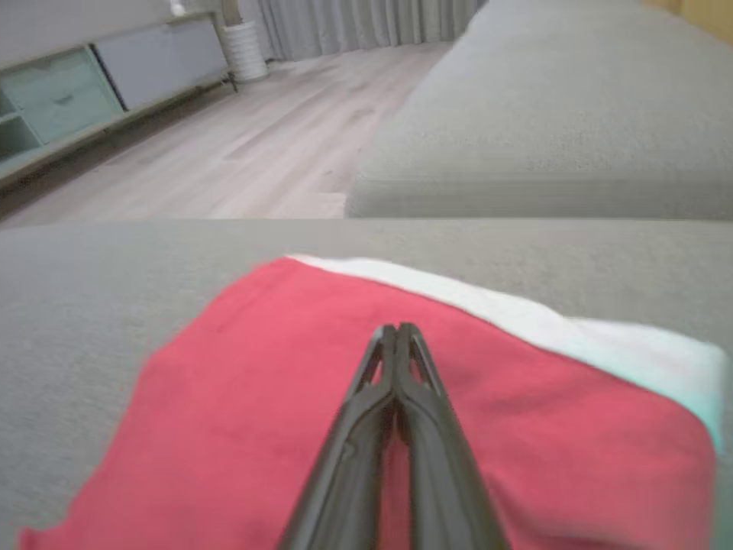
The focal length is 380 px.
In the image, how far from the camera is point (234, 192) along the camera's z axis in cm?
134.7

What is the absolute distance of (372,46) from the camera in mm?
3246

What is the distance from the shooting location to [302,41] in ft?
11.089

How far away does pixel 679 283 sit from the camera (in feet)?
0.542

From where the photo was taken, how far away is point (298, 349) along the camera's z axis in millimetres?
120

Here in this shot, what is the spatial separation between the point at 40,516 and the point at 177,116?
281.9 cm

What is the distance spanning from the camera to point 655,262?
0.183 meters

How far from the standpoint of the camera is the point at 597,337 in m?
0.114

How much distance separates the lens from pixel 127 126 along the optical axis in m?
2.490

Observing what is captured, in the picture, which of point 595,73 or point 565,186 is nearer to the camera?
point 565,186

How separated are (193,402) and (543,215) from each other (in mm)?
349

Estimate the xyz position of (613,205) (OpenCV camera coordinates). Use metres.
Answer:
(0.228, -0.065, 0.337)

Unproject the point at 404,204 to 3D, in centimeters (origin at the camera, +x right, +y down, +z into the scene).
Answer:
(4.2, -7.6, 41.4)

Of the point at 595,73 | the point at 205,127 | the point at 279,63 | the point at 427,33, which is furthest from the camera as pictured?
the point at 279,63

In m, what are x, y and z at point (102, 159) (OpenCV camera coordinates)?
(-1.335, -0.583, 2.023)

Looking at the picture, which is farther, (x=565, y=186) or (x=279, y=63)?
(x=279, y=63)

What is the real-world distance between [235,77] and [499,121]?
2.958 m

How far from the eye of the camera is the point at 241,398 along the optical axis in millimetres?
110

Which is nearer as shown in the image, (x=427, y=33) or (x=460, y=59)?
(x=460, y=59)

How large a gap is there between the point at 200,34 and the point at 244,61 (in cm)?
48.5

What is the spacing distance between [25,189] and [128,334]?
2317mm

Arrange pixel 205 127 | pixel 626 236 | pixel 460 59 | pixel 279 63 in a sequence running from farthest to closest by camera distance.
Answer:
pixel 279 63, pixel 205 127, pixel 460 59, pixel 626 236

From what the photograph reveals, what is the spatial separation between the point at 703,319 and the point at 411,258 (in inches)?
5.52
